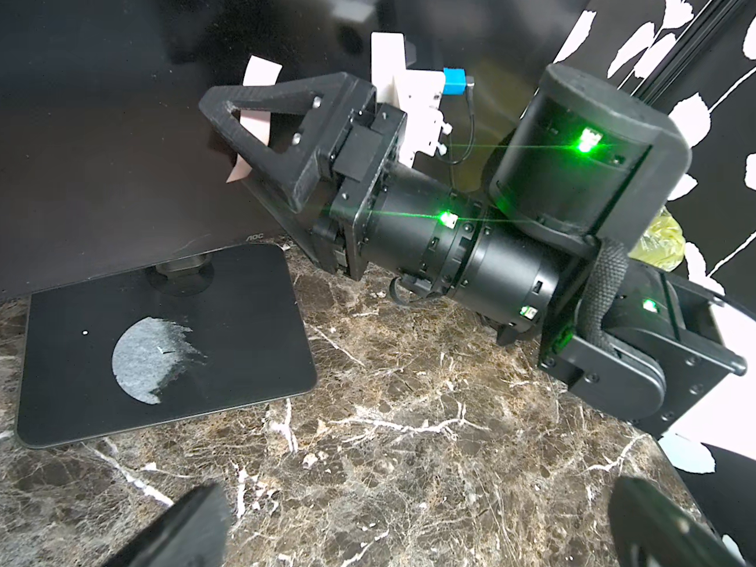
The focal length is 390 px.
The TCP reaches the monitor @ (14, 92) after a tool-frame translation of 6.8 in to the left, 3.1 in up and 4.9 in forward.
